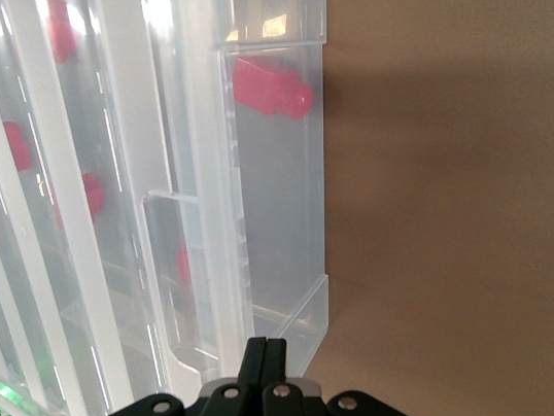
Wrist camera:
1. What's the distance to the spot at (445, 104) from the camera position, in centimetres?
25.7 cm.
2. Work out how far the spot at (527, 132) is from the camera's viewpoint. In centimetres, please.
23.7 cm.
3. Out of the spot at (426, 184) and the spot at (146, 157), which is closer in?
The spot at (146, 157).
4. I'm checking: the spot at (456, 387) further than 20 cm from the camera?
Yes.
5. Who's farther from the camera here, the spot at (265, 341) or the spot at (212, 7)?
The spot at (265, 341).
